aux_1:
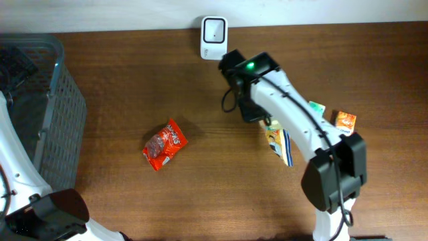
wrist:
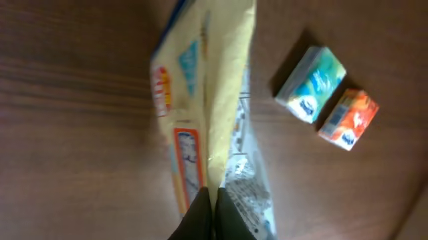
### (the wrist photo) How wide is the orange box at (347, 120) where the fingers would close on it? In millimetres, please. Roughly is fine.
53 millimeters

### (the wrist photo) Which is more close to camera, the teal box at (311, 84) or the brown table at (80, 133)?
The brown table

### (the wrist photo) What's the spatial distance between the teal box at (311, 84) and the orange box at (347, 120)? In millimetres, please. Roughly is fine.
98 millimeters

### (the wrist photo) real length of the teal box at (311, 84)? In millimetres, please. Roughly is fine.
79 millimeters

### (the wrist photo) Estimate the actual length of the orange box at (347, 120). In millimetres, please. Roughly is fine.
81 millimeters

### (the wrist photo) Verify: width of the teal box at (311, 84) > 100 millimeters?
No

